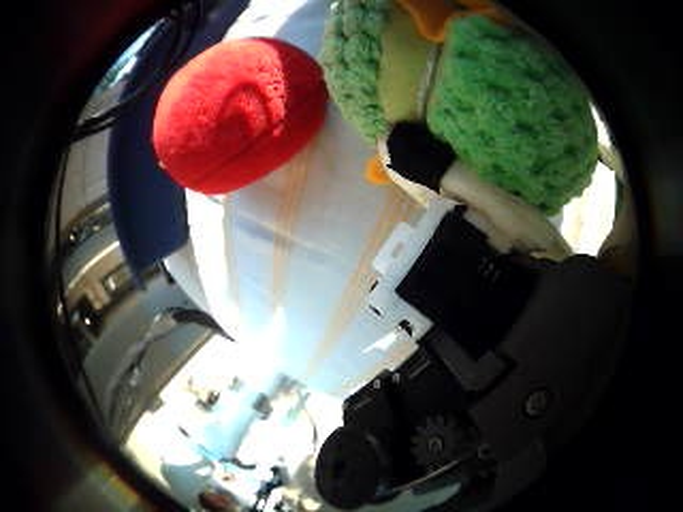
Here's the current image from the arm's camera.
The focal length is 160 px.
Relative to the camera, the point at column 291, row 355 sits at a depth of 0.22 m.
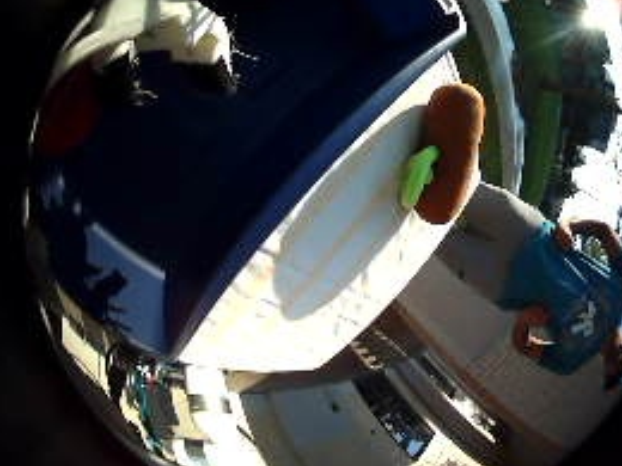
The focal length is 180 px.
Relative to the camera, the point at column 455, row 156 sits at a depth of 0.16 m.
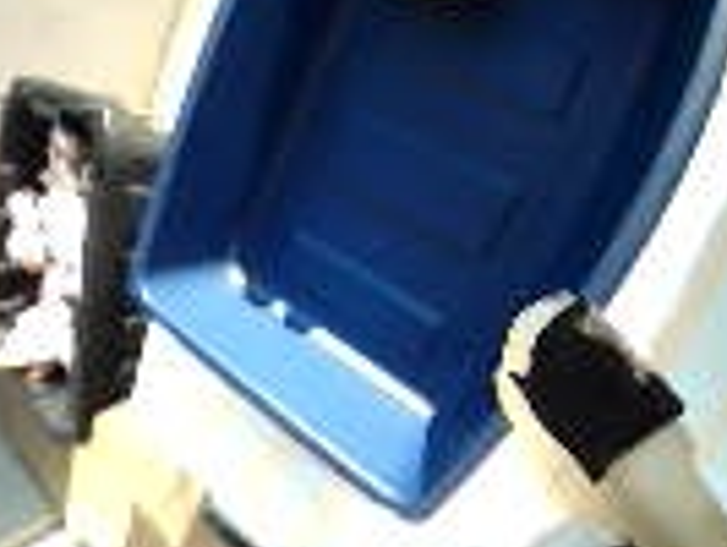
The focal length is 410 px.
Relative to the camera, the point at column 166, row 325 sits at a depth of 0.25 m.
